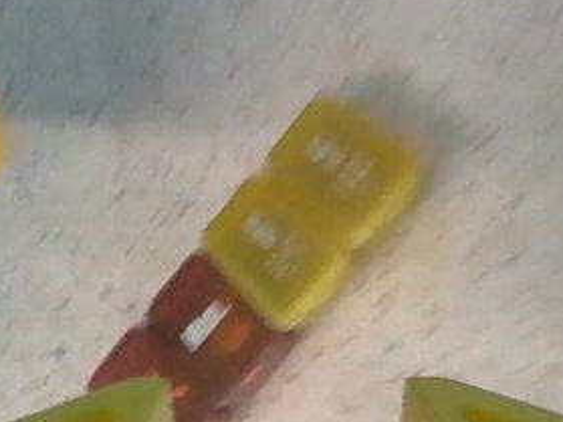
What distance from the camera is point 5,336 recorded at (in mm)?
295

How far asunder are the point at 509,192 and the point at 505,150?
12 mm

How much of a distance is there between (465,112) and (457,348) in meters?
0.067

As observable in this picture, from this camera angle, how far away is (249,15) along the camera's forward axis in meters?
0.279

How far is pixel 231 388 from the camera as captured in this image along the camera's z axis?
224 mm

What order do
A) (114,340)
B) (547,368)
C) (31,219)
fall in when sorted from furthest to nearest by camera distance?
(31,219) > (114,340) > (547,368)

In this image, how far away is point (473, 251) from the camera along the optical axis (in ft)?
0.725

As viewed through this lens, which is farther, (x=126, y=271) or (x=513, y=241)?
(x=126, y=271)

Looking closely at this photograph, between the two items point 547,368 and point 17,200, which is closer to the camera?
point 547,368

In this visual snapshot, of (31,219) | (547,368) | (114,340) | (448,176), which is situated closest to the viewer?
(547,368)

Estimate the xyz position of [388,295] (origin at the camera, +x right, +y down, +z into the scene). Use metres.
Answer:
(0.030, 0.024, 0.229)

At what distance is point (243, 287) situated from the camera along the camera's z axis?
22.5 cm

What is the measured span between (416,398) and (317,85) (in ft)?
0.586

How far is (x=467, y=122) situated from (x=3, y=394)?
188mm

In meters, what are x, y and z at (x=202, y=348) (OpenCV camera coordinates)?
(-0.022, 0.038, 0.227)

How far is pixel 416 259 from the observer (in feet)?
0.748

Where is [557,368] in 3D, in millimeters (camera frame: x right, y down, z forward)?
(69, 39, 204)

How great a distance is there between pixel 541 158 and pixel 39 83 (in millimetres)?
204

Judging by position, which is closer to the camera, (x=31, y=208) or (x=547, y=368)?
(x=547, y=368)

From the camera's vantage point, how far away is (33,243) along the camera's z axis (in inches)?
11.84

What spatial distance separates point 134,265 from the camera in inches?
10.85

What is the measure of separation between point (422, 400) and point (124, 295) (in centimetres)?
19.9

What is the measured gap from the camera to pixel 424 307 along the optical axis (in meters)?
0.224
